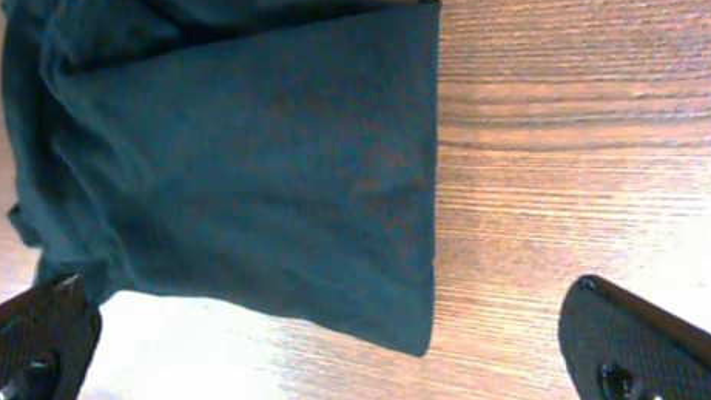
What's the forward offset of the dark fabric seen at (224, 110) from the fingertips along the tool axis (cm)? Number only.
15.1
Relative to the gripper, how far over to the left or right is the dark fabric seen at (224, 110) (cm)?
left by 5.0
